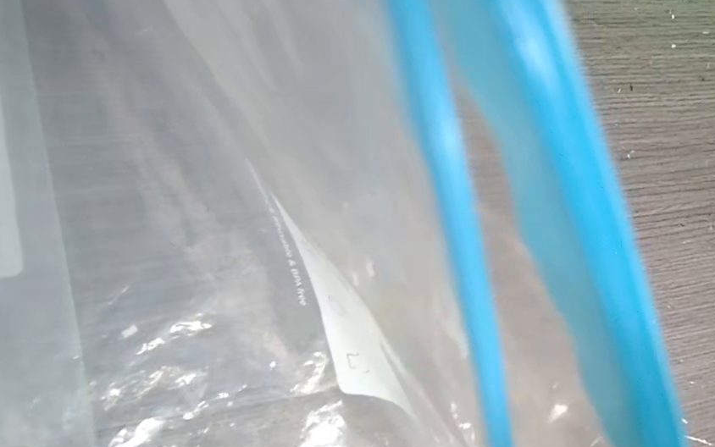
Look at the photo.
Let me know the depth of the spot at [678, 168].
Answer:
The depth is 266 millimeters.
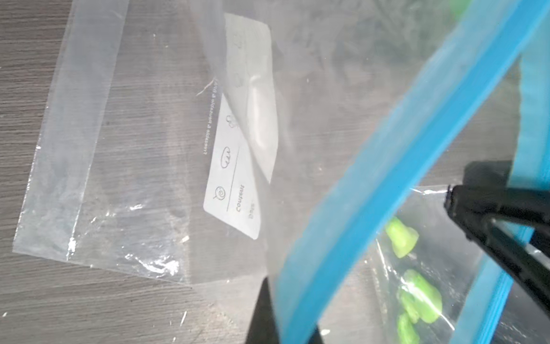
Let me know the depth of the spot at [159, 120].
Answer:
The depth is 245 millimeters.
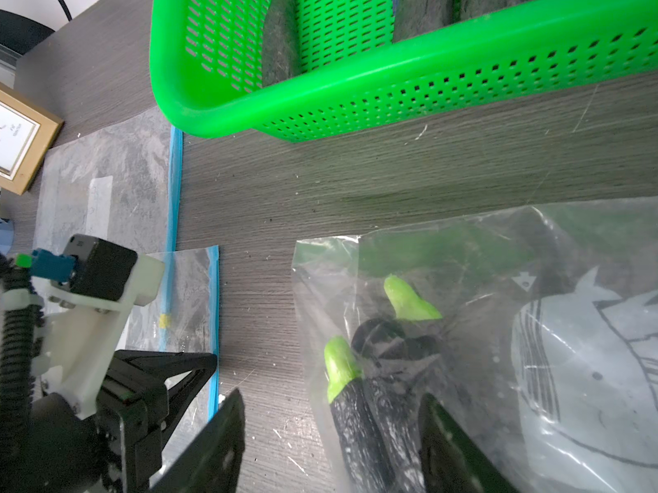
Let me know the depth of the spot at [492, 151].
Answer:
The depth is 175 millimeters.
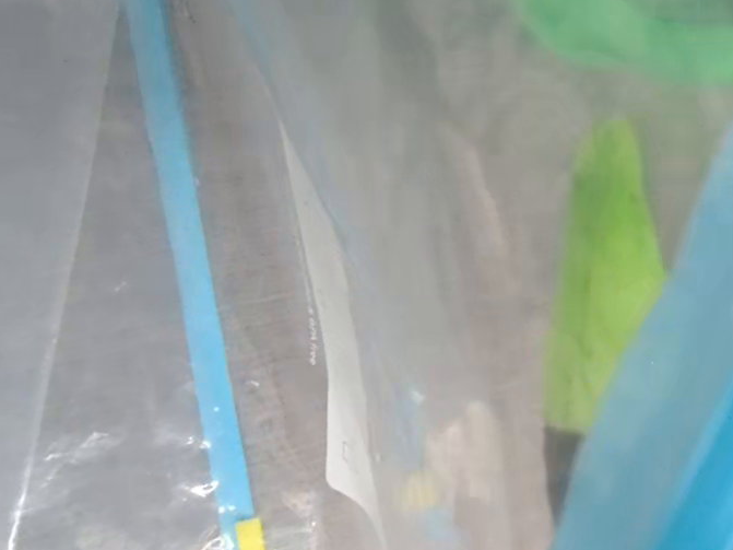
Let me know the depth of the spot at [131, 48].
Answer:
The depth is 278 millimeters.
